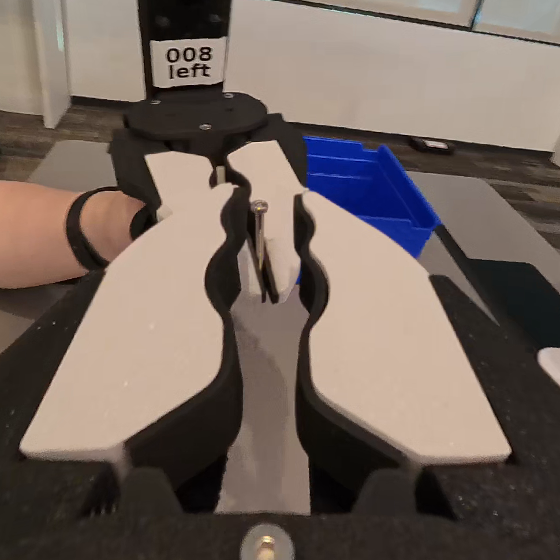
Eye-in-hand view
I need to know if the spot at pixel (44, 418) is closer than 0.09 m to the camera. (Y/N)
Y
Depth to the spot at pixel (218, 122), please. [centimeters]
I'd estimate 22.3 cm.
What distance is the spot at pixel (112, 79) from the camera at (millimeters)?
The camera is 2691 mm from the spot at pixel (112, 79).
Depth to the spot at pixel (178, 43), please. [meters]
The camera is 0.221 m from the spot at pixel (178, 43).
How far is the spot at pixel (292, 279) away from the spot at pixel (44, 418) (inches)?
Roughly 4.2 in in a straight line.
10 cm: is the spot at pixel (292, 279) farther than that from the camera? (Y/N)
Y
